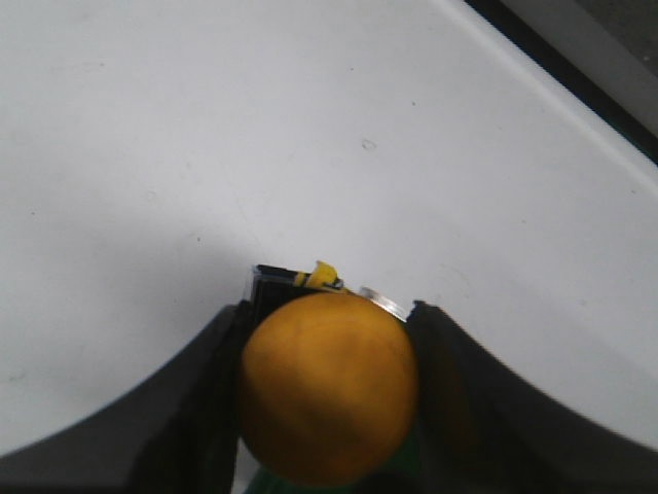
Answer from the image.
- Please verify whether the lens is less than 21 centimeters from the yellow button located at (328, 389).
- Yes
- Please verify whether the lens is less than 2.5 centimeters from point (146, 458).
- No
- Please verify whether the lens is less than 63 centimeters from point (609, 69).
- Yes
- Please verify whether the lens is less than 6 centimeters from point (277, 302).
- No
